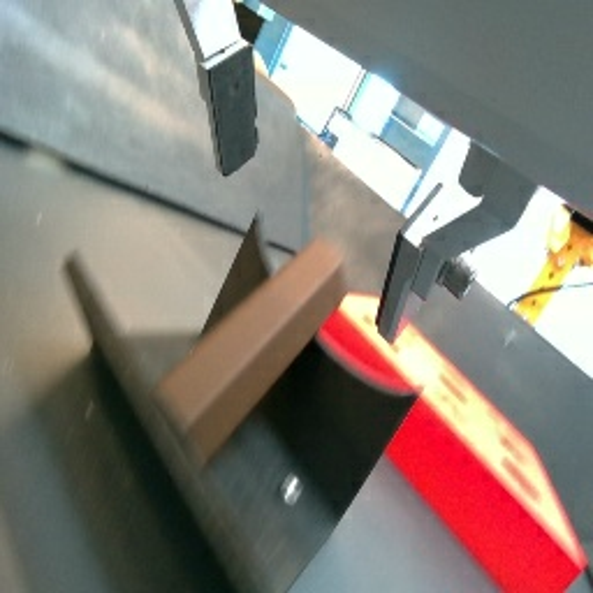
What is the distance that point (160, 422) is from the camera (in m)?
0.112

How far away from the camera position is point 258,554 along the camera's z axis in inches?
5.54

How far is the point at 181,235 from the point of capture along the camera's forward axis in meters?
0.350

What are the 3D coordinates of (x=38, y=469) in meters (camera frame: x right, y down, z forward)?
(-0.083, 0.043, 0.119)

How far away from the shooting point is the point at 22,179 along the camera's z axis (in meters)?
0.237

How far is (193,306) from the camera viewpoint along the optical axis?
264mm

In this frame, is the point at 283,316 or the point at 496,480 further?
the point at 496,480

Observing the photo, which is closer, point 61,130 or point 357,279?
point 61,130

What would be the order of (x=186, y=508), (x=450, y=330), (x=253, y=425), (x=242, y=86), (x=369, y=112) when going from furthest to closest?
(x=369, y=112) → (x=450, y=330) → (x=253, y=425) → (x=242, y=86) → (x=186, y=508)

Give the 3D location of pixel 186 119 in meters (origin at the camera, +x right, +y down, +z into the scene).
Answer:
(-0.120, -0.154, 0.416)

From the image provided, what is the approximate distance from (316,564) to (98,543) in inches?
3.79

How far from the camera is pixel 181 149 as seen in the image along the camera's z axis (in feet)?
1.324

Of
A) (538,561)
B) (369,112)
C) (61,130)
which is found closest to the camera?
(538,561)

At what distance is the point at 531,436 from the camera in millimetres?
495

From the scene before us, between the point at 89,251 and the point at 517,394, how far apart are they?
0.548 meters

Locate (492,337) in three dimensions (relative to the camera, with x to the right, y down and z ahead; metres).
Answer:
(0.302, 0.046, 0.536)

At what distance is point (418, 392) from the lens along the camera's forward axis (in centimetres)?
17.0

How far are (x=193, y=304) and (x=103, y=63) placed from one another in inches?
7.92

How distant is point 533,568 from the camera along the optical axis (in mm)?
248

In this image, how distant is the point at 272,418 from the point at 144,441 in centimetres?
7.4

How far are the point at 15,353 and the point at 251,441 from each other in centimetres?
10.8

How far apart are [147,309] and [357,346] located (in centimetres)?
16.9

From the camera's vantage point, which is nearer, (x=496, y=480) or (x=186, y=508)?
(x=186, y=508)
